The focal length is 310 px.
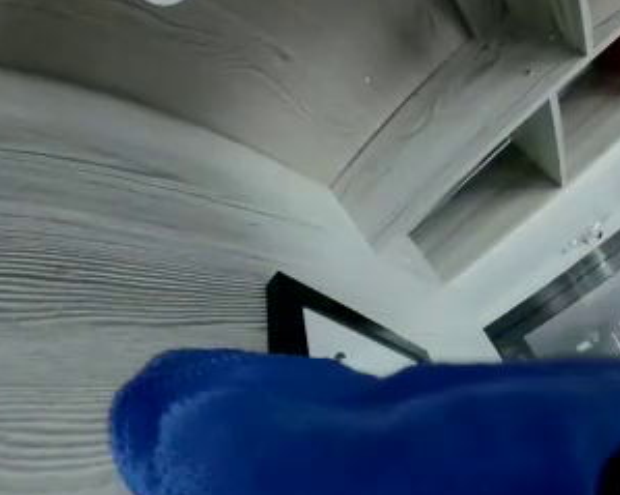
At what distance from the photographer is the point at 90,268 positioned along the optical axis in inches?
4.73

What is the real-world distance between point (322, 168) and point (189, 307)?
13.39 inches

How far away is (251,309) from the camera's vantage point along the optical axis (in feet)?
0.542

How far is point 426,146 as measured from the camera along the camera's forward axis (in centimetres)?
37.7

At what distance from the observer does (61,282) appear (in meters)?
0.106

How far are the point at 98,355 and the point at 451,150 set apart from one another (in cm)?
37.8

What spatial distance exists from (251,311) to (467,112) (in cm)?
33.9

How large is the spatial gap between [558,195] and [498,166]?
0.119 metres

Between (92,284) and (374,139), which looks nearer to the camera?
(92,284)

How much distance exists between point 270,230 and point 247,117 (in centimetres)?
17.1

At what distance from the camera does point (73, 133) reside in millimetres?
187

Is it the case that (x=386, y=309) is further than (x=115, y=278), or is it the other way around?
(x=386, y=309)

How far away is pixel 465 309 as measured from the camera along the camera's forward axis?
21.81 inches

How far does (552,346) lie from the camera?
5.521 ft

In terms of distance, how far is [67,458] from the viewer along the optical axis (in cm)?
6.2

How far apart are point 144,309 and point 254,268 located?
8.4 centimetres

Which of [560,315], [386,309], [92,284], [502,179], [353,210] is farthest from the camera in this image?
[560,315]

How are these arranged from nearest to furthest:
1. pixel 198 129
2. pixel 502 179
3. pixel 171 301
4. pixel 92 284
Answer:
1. pixel 92 284
2. pixel 171 301
3. pixel 198 129
4. pixel 502 179

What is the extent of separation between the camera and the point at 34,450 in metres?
0.058

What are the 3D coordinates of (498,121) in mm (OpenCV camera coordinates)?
(198, -147, 323)

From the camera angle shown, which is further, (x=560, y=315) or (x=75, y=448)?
(x=560, y=315)

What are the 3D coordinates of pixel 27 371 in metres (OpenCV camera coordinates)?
(-0.090, 0.032, 0.074)

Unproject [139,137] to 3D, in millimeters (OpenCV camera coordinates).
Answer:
(-128, -91, 236)
